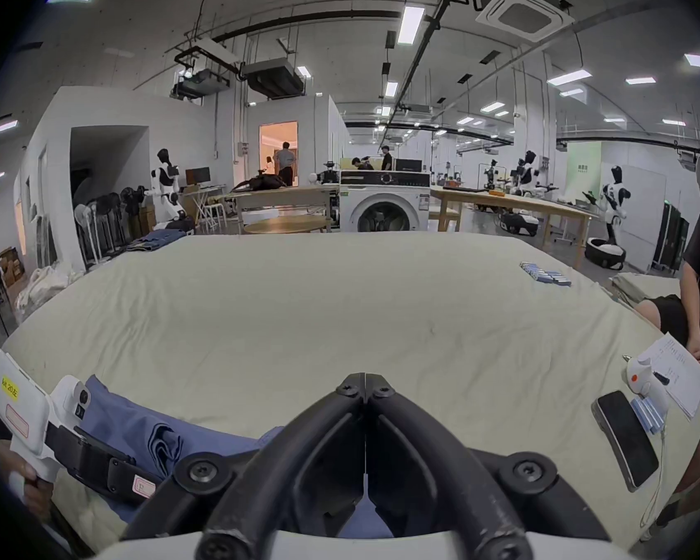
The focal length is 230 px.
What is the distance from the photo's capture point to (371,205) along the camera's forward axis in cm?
144.2

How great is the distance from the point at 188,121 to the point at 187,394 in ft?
21.459

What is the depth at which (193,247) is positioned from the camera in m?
0.859

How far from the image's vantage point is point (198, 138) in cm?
439.4

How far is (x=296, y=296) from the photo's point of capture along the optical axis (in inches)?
19.02

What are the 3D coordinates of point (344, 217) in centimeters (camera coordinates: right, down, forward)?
(-3.9, -40.4, 148.9)

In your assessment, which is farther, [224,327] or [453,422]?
[224,327]

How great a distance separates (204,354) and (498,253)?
0.921 metres

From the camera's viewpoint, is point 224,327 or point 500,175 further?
point 500,175

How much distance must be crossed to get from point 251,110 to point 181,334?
718.3 cm

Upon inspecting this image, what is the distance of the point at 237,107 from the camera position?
15.093 ft

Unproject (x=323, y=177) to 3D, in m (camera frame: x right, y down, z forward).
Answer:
(-0.332, -1.240, 2.681)

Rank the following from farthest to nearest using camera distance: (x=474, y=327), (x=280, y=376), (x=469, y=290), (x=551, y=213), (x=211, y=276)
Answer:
1. (x=551, y=213)
2. (x=211, y=276)
3. (x=469, y=290)
4. (x=474, y=327)
5. (x=280, y=376)

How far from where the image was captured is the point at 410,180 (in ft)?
4.432

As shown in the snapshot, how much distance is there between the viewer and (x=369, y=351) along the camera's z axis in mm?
334

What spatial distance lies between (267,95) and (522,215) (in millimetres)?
6467

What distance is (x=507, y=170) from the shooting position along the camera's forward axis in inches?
208.49

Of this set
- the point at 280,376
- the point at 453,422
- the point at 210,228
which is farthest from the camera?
the point at 210,228

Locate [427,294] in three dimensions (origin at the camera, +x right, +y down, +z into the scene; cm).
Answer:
(16.6, 3.1, 48.6)

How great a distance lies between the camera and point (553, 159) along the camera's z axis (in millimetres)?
4077

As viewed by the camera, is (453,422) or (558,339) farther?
(558,339)

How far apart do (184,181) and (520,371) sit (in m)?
6.262

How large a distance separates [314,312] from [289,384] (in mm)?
170
